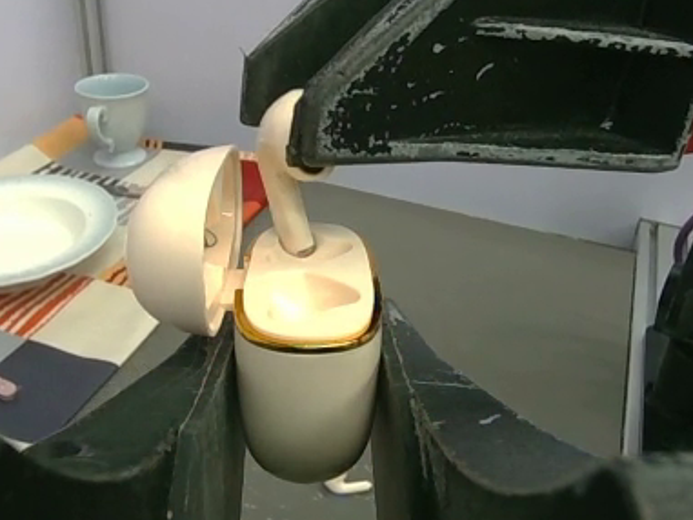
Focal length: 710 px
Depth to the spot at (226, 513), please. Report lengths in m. 0.110
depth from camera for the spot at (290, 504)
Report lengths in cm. 45.7
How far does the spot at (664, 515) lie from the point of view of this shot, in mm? 33
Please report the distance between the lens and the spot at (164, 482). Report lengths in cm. 6.8
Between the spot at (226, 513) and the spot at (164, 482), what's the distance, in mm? 46
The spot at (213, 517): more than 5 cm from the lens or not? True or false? True.
